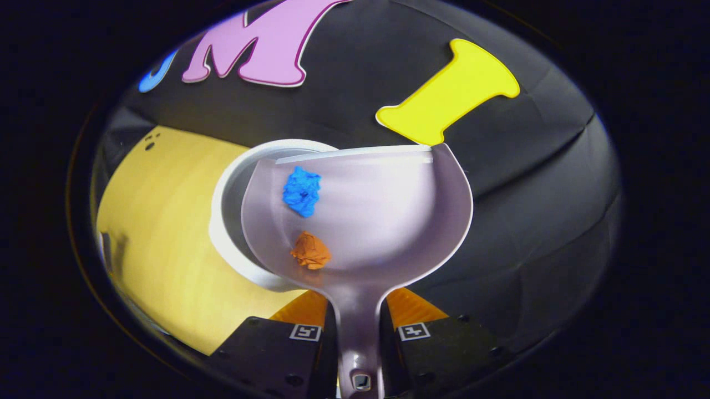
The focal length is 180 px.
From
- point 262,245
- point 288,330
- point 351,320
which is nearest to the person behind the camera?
point 288,330

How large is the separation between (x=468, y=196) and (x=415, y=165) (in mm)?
66

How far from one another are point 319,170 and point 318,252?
0.302ft

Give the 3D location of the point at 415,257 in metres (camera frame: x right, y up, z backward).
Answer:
(0.049, -0.051, -0.136)

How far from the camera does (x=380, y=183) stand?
171mm

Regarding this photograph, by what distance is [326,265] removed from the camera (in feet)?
0.49

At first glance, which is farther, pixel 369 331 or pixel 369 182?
pixel 369 182

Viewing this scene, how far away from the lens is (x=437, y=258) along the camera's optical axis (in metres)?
0.12

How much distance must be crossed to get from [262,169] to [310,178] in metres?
0.06

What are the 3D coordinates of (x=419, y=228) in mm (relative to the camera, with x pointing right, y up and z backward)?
(58, -25, -155)

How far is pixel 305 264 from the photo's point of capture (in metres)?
0.14

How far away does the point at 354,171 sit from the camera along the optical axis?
0.570 feet

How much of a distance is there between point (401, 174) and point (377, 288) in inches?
4.76

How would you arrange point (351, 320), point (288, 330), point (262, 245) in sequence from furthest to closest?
point (262, 245), point (351, 320), point (288, 330)

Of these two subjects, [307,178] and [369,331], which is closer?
[369,331]

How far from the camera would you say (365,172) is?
17.3 cm

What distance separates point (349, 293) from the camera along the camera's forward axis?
4.44 inches

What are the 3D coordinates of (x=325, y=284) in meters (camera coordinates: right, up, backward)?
(-0.023, -0.069, -0.120)

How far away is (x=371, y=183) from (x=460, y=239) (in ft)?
0.33

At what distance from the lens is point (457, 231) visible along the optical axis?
122 millimetres

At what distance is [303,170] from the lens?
6.91 inches

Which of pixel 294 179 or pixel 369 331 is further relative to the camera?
pixel 294 179

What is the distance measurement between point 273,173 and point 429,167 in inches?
6.61
